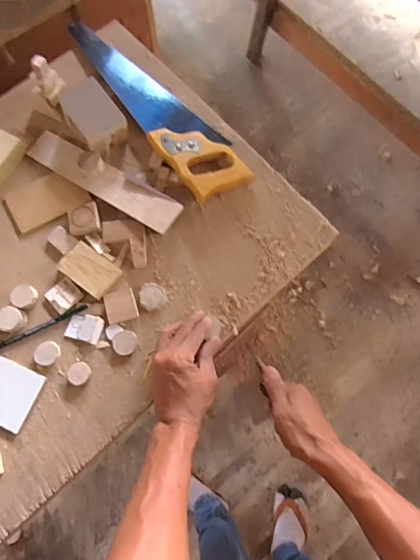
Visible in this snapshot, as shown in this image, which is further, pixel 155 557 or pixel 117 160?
pixel 117 160

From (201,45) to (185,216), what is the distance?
129.7 centimetres

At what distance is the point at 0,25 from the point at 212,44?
1113 mm

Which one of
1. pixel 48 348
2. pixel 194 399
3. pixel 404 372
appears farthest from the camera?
pixel 404 372

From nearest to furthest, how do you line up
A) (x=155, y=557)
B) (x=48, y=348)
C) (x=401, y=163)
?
(x=155, y=557) < (x=48, y=348) < (x=401, y=163)

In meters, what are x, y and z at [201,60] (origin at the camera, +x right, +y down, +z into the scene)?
(-0.034, -0.850, 1.591)

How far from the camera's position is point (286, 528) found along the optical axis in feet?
3.69

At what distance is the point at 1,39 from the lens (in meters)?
0.68

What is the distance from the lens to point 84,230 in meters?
0.58

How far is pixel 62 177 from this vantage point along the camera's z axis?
24.24 inches

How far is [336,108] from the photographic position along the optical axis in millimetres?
1473

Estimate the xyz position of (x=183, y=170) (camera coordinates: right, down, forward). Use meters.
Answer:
(-0.038, -0.159, 0.594)

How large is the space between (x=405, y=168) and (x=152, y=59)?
1106 millimetres

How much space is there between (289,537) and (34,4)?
1.34 m

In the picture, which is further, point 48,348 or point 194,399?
point 48,348

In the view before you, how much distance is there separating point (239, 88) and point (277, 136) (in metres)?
0.23

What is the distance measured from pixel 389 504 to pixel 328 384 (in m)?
0.93

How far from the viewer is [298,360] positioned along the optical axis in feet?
4.29

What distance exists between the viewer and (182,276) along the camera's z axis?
579 mm

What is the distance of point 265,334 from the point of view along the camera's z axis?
4.340 feet

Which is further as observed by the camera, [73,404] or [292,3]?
[292,3]

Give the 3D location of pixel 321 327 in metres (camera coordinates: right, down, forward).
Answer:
(0.360, 0.154, 1.329)

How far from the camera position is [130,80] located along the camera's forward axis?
65.0 cm
